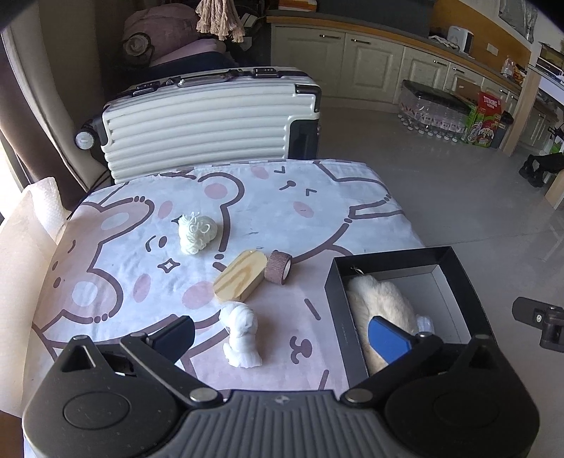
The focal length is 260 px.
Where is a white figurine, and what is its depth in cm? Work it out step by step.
Position in the image: (196, 231)
Endpoints: (178, 233), (217, 232)
Size in the image = √((217 − 178)² + (233 − 232)²) = 39 px
Real size ≈ 6.1 cm
Distance from the camera = focal length × real size ÷ size in the image = 260 × 6.1 ÷ 39 = 40.7 cm
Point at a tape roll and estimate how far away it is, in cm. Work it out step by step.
Position in the image: (279, 264)
Endpoints: (273, 282), (282, 252)
Size in the image = √((282 − 273)² + (282 − 252)²) = 31 px
Real size ≈ 4.3 cm
Distance from the camera = focal length × real size ÷ size in the image = 260 × 4.3 ÷ 31 = 36.1 cm
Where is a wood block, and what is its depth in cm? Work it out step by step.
Position in the image: (243, 274)
Endpoints: (228, 265), (253, 289)
Size in the image = √((253 − 228)² + (289 − 265)²) = 35 px
Real size ≈ 4.9 cm
Distance from the camera = focal length × real size ÷ size in the image = 260 × 4.9 ÷ 35 = 36.4 cm
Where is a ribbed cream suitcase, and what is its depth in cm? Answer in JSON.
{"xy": [233, 115], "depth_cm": 46.5}
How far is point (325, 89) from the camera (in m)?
1.177
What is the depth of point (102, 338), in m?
0.304
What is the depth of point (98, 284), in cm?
35.7
